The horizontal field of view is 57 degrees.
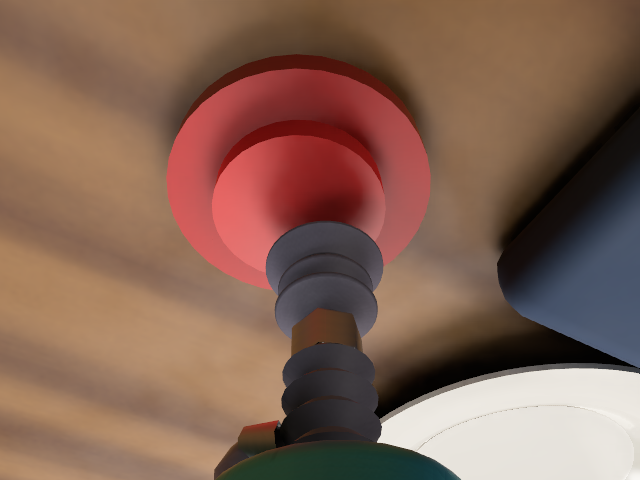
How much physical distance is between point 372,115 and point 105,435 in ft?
0.489

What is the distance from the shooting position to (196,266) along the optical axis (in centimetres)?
15.7

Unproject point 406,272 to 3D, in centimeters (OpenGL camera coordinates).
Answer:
(2.4, -0.9, -16.0)

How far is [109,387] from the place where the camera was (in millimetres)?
187

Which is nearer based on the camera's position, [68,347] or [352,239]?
[352,239]

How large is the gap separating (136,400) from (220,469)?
0.367 feet

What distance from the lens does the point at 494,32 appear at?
4.76 inches

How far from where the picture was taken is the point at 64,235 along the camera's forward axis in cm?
15.0

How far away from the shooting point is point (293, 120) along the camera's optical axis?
0.123 m

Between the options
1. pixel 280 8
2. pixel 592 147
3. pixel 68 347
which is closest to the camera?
pixel 280 8

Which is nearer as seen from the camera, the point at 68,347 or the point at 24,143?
the point at 24,143

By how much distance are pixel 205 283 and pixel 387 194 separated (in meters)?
0.058

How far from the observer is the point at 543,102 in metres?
0.131

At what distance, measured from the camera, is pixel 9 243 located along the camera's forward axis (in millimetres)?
151

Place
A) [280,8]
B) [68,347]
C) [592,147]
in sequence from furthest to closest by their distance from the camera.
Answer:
[68,347] > [592,147] > [280,8]

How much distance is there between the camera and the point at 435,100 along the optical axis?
0.426 feet

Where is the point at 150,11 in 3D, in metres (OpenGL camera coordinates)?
(-0.034, 0.046, -0.117)

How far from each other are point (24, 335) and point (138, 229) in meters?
0.055

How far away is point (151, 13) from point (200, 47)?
11 millimetres

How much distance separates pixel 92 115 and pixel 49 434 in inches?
4.94

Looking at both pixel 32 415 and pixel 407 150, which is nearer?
pixel 407 150

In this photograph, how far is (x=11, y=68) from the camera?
0.405 ft

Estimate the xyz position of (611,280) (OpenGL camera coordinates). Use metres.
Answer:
(0.066, -0.009, -0.134)
